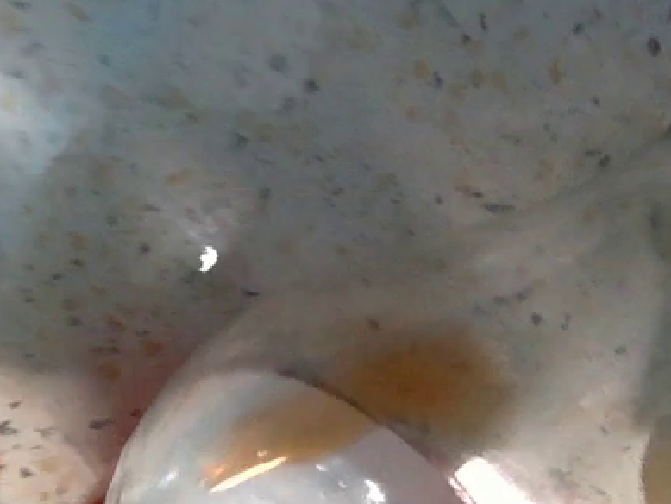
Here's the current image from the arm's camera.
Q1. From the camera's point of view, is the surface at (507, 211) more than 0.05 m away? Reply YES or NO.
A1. YES

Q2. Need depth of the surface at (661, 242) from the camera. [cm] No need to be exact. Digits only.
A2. 9

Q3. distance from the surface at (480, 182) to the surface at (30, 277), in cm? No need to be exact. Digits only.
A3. 7

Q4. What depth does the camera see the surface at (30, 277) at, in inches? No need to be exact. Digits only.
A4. 4

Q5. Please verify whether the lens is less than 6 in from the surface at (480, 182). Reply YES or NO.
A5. YES

